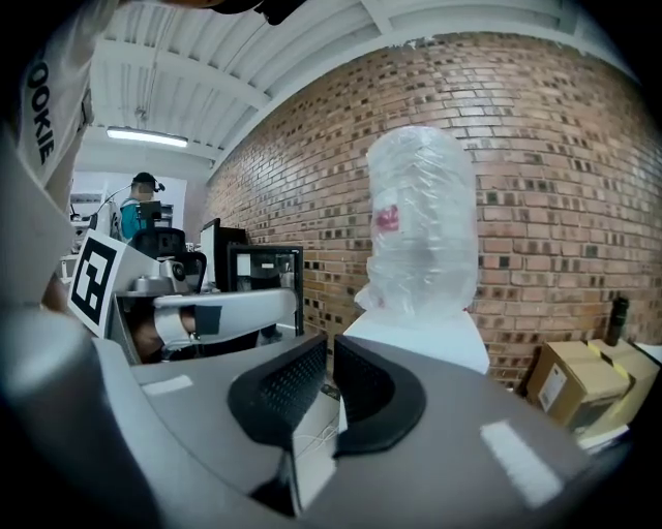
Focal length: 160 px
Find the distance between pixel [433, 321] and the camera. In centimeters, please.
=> 28.1
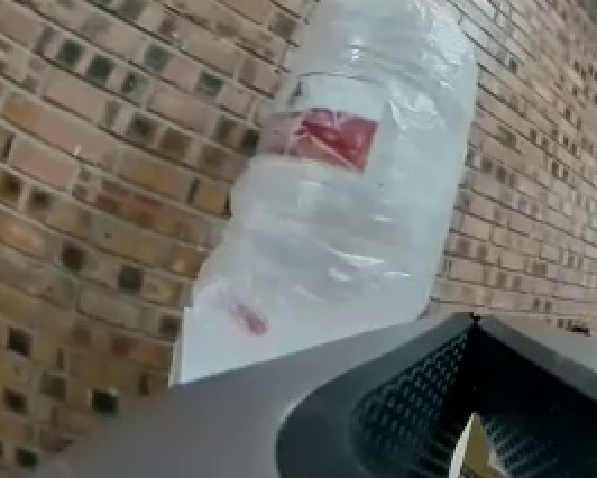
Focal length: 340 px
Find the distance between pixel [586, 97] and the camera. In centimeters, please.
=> 89.5
